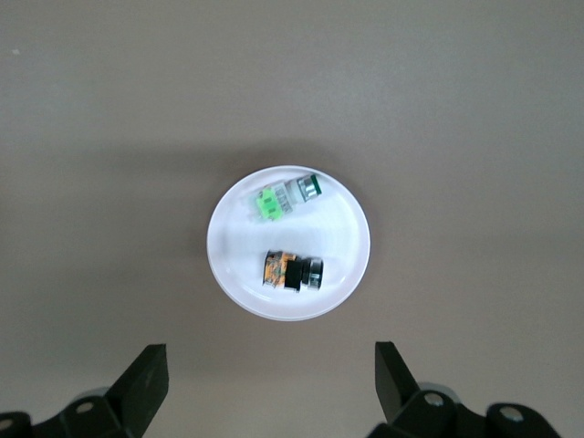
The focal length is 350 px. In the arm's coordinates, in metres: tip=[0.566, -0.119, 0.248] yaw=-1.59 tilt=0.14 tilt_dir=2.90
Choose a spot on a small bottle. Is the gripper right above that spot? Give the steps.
Small bottle: pixel (292, 272)
Going straight down, the gripper lands at: (289, 217)
Gap right in the picture ≈ 0.004 m
Gap up in the picture ≈ -0.056 m
Picture right, in the arm's axes = (cos(yaw), sin(yaw)) = (cos(-1.59), sin(-1.59)) = (-0.019, -1.000)
Picture up, in the arm's axes = (-sin(yaw), cos(yaw)) = (1.000, -0.019)
Move = gap right × picture right + gap up × picture up = 0.004 × (-0.019, -1.000) + (-0.056) × (1.000, -0.019) = (-0.056, -0.003) m
Goal = tip + move = (0.566, -0.119) + (-0.056, -0.003) = (0.510, -0.122) m
Length of the move = √((-0.056)² + (-0.003)²) = 0.056 m
Lined up (within 0.02 m)? 0.056 ≥ 0.02, so no
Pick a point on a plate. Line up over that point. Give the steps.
Plate: pixel (237, 260)
Going straight down, the gripper lands at: (289, 217)
Gap right in the picture ≈ -0.062 m
Gap up in the picture ≈ -0.052 m
Picture right, in the arm's axes = (cos(yaw), sin(yaw)) = (cos(-1.59), sin(-1.59)) = (-0.019, -1.000)
Picture up, in the arm's axes = (-sin(yaw), cos(yaw)) = (1.000, -0.019)
Move = gap right × picture right + gap up × picture up = -0.062 × (-0.019, -1.000) + (-0.052) × (1.000, -0.019) = (-0.051, 0.063) m
Goal = tip + move = (0.566, -0.119) + (-0.051, 0.063) = (0.515, -0.056) m
Length of the move = √((-0.051)² + 0.063²) = 0.081 m
Lined up before moving (within 0.02 m)? 0.081 ≥ 0.02, so no
